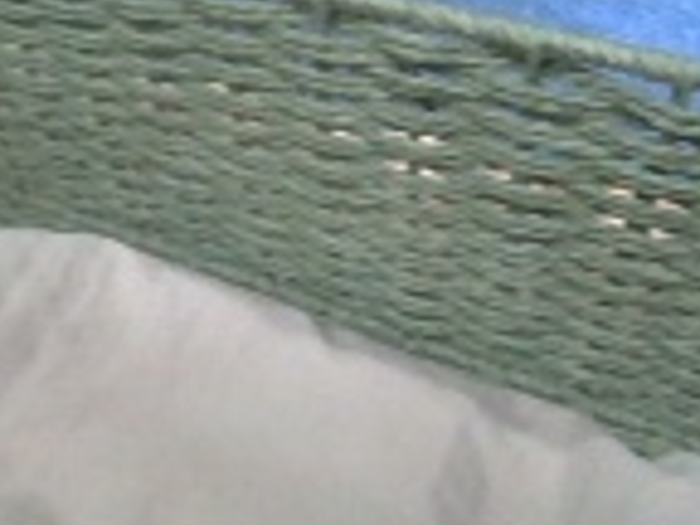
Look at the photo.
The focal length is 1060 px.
Please verify whether the lens is less than 40 cm from point [498, 85]. Answer: Yes.
Checking: how far is point [464, 12] from my camera right now, in centimetres? No need to be exact. Answer in a sentence. Answer: I'd say 23 cm.
Let me know the depth of point [381, 294]. I need it in centimetres. No need to be exact. Tell me briefly. Answer: Depth: 31 cm.
